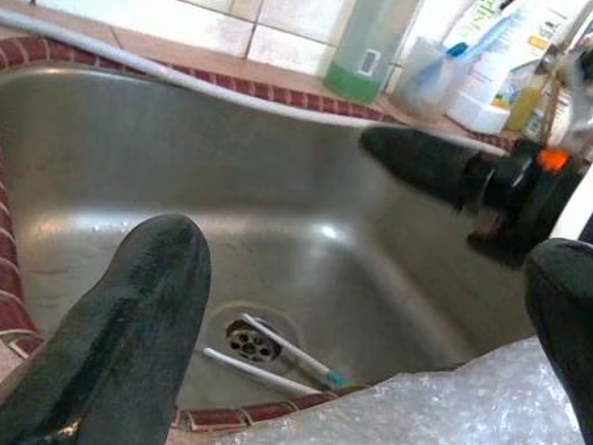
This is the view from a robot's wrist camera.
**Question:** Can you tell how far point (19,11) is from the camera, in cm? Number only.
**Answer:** 42.2

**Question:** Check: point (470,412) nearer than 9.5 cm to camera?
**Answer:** no

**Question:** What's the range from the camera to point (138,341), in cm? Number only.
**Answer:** 7.0

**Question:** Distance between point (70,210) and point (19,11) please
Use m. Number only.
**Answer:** 0.155

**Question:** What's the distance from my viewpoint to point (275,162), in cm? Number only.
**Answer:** 52.6

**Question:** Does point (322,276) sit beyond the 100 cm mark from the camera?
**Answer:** no

